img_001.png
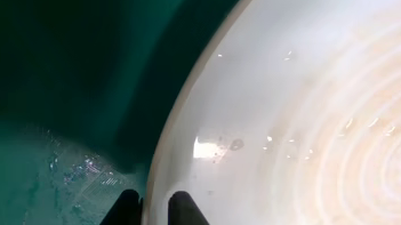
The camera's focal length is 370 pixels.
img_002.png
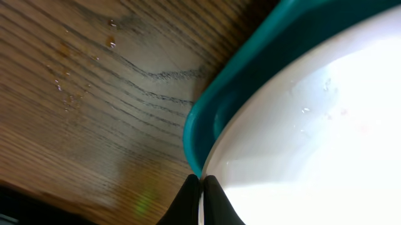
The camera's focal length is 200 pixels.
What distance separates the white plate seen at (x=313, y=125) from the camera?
approximately 10.2 cm
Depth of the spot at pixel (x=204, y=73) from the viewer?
approximately 9.9 cm
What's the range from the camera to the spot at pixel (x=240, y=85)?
approximately 9.1 cm
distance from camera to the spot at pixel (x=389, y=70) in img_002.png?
approximately 8.6 cm
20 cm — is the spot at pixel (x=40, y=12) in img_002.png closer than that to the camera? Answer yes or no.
yes
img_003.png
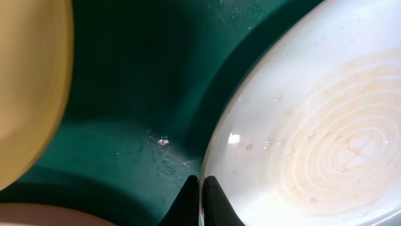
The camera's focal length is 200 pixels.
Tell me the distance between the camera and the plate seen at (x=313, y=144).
approximately 10.5 cm
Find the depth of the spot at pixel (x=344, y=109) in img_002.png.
approximately 9.7 cm
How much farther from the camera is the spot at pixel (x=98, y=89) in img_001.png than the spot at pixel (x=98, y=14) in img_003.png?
2.0 cm
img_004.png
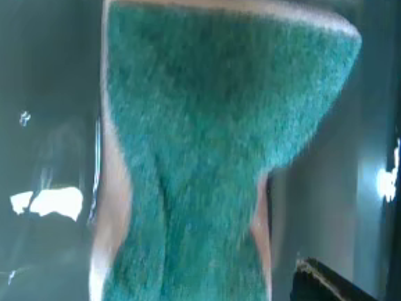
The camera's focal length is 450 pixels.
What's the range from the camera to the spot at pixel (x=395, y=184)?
approximately 14.4 cm
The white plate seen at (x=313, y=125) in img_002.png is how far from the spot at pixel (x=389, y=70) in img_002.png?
approximately 3.8 cm
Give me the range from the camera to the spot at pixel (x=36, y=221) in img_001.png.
approximately 10.8 cm
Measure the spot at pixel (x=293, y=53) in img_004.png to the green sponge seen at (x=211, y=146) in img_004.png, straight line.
approximately 2.6 cm
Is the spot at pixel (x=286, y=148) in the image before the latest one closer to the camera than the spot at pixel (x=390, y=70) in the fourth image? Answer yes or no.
yes
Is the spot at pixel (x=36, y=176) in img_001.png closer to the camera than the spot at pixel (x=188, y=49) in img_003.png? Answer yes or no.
no
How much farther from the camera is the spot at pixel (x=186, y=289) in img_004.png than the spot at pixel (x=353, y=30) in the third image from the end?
4.1 cm
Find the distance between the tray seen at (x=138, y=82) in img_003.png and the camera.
approximately 8.5 cm
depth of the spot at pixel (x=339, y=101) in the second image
approximately 9.4 cm
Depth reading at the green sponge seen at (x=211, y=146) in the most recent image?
approximately 10.1 cm
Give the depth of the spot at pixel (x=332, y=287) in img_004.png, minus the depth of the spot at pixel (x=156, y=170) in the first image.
-2.4 cm
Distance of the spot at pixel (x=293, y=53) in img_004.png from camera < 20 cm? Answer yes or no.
yes
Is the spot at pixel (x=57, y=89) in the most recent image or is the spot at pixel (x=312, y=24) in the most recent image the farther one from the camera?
the spot at pixel (x=57, y=89) in the most recent image
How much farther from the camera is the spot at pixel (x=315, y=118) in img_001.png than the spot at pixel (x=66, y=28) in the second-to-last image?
3.8 cm
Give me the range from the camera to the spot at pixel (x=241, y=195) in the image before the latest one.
approximately 11.2 cm
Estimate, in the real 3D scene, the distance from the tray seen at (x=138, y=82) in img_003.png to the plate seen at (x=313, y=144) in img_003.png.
approximately 9.1 cm
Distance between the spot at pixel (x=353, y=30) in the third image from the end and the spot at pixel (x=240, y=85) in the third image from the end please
approximately 4.7 cm
